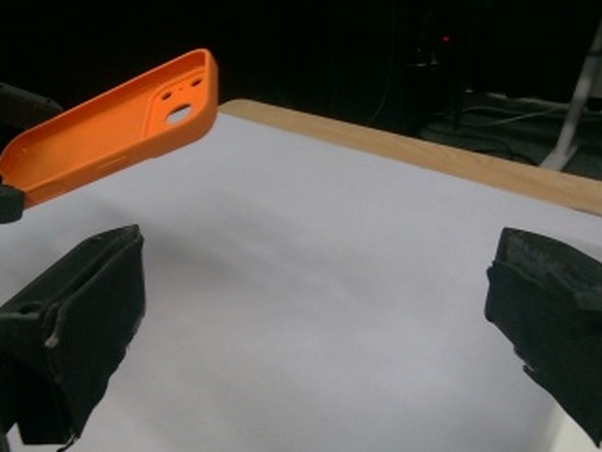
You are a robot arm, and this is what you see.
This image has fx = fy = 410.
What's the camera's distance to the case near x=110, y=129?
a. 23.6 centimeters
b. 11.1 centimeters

a

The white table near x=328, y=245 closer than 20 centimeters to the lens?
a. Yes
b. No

b

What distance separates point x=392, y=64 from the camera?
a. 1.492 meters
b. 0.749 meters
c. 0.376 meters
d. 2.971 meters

a

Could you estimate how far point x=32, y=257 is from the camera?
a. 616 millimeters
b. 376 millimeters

b

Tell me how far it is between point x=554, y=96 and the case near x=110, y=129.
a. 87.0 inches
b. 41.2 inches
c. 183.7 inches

a

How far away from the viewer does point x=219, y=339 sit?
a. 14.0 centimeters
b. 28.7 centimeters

b

